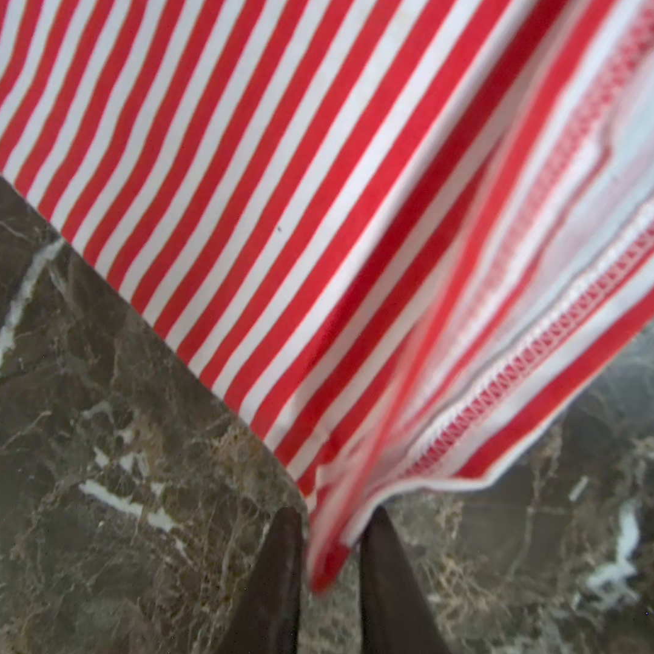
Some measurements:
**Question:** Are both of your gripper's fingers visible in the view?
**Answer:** Yes, both dark fingers are visible at the bottom of the view.

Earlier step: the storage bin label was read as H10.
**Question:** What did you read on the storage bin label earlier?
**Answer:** The storage bin label read H10.

**Question:** In the end effector's frame, what displacement reaches the cloth seen at x=321, y=152? A rough figure will do. Reply in plain English.
**Answer:** The hand-frame displacement from the fingertips to the cloth seen at x=321, y=152 is 1 millimeter left, 72 millimeters up and 43 millimeters forward.

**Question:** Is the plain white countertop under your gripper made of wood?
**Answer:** No, the surface is dark, marble-patterned stone with pale veins, not plain white wood.

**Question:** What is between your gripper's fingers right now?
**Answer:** A corner of the striped fabric

